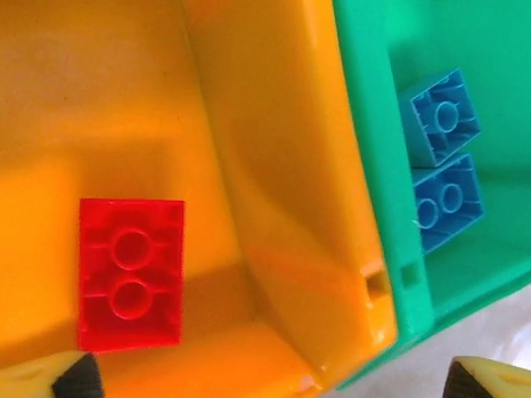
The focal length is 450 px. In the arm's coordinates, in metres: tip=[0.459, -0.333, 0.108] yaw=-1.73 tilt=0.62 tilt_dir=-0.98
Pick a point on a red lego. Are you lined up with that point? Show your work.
Red lego: pixel (131, 237)
Where the gripper would land, going straight down: (188, 309)
Gap right in the picture ≈ -0.017 m
Gap up in the picture ≈ 0.024 m
Picture right, in the arm's axes = (cos(yaw), sin(yaw)) = (cos(-1.73), sin(-1.73)) = (-0.159, -0.987)
Picture up, in the arm's axes = (-sin(yaw), cos(yaw)) = (0.987, -0.159)
Move = gap right · picture right + gap up · picture up = -0.017 · (-0.159, -0.987) + 0.024 · (0.987, -0.159) = (0.026, 0.013) m
New position = tip + move = (0.459, -0.333) + (0.026, 0.013) = (0.485, -0.320) m
Length of the move = √(0.026² + 0.013²) = 0.029 m
Lined up (within 0.02 m)? 0.029 ≥ 0.02, so no
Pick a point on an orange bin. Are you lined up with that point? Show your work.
Orange bin: pixel (149, 66)
Where the gripper would land, going straight down: (188, 309)
Gap right in the picture ≈ -0.006 m
Gap up in the picture ≈ 0.082 m
Picture right, in the arm's axes = (cos(yaw), sin(yaw)) = (cos(-1.73), sin(-1.73)) = (-0.159, -0.987)
Picture up, in the arm's axes = (-sin(yaw), cos(yaw)) = (0.987, -0.159)
Move = gap right · picture right + gap up · picture up = -0.006 · (-0.159, -0.987) + 0.082 · (0.987, -0.159) = (0.082, -0.007) m
New position = tip + move = (0.459, -0.333) + (0.082, -0.007) = (0.541, -0.340) m
Length of the move = √(0.082² + (-0.007)²) = 0.082 m
Lined up (within 0.02 m)? 0.082 ≥ 0.02, so no
